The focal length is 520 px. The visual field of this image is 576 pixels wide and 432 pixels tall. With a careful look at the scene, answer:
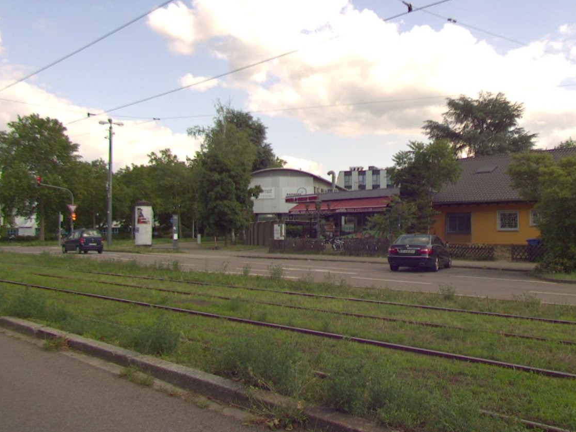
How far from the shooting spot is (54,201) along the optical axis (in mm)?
77794

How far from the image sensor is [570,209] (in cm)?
1685

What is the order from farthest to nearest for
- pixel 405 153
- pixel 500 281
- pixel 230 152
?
1. pixel 230 152
2. pixel 405 153
3. pixel 500 281

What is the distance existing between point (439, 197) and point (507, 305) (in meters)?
26.9

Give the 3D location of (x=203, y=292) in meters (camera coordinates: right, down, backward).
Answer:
(-1.99, 1.79, -12.85)

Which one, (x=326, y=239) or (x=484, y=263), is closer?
(x=484, y=263)

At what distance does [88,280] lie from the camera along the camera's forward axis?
17.2m

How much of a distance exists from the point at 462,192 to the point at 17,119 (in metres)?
70.5

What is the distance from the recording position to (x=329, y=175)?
136ft

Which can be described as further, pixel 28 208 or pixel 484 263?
pixel 28 208

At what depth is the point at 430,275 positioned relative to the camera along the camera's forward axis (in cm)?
1794

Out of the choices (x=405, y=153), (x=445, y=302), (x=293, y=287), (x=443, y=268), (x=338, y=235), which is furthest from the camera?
(x=338, y=235)

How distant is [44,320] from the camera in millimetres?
8381

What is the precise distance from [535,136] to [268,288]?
58062mm

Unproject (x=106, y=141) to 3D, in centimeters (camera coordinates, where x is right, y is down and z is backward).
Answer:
(-1525, -621, -4655)

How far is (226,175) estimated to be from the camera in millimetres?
44523

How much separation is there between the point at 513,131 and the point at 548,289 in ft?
172

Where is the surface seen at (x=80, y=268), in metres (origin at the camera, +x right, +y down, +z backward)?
(-8.03, 2.02, -21.52)

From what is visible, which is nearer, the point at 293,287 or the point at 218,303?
the point at 218,303

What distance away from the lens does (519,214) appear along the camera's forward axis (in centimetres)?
3090

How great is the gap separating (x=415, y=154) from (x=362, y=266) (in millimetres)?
11246

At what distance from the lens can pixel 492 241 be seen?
32.2 m

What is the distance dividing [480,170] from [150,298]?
31.8 m
